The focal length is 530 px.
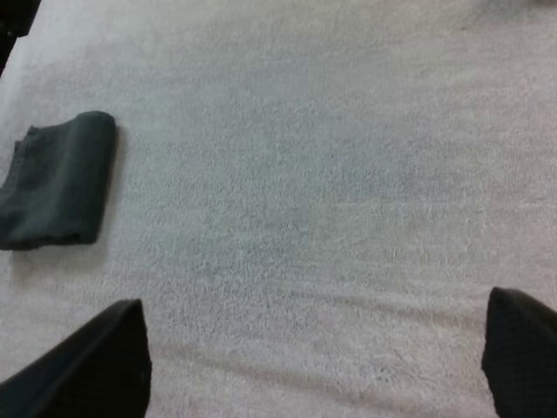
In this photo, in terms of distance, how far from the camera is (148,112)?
24.14 inches

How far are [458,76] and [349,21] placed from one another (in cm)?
13.5

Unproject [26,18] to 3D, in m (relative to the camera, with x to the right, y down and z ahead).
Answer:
(-0.384, -0.295, 0.793)

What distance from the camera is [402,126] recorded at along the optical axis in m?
0.475

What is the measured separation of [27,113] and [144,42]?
190 millimetres

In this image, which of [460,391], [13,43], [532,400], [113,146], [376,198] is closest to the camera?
[532,400]

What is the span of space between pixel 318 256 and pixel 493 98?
19.8 cm

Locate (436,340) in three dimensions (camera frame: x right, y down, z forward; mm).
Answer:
(114, 93, 399)

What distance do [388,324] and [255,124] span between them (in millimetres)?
247

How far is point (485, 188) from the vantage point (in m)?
0.426

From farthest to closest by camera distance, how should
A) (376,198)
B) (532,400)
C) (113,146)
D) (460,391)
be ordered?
(113,146)
(376,198)
(460,391)
(532,400)

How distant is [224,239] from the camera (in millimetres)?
508

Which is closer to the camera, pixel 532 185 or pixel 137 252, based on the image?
pixel 532 185

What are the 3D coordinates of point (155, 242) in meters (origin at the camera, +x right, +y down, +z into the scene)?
(-0.132, 0.026, 0.540)

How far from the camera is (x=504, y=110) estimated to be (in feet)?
1.453

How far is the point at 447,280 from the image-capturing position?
41.1cm

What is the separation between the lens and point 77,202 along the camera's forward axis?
1.900 feet

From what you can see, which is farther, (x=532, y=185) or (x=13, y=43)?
(x=13, y=43)

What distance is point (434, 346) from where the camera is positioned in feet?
1.306

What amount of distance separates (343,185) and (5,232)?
1.266 feet

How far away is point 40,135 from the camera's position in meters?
0.645

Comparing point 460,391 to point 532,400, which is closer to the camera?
point 532,400

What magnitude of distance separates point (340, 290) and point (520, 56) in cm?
25.1
